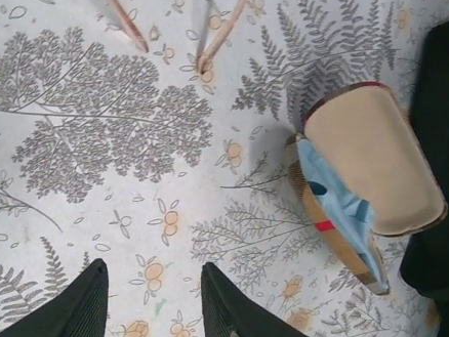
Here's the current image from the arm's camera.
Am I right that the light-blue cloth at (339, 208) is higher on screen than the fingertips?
Yes.
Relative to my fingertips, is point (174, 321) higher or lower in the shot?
Point (174, 321) is lower in the shot.
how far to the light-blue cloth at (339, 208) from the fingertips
It's 19.8 centimetres.
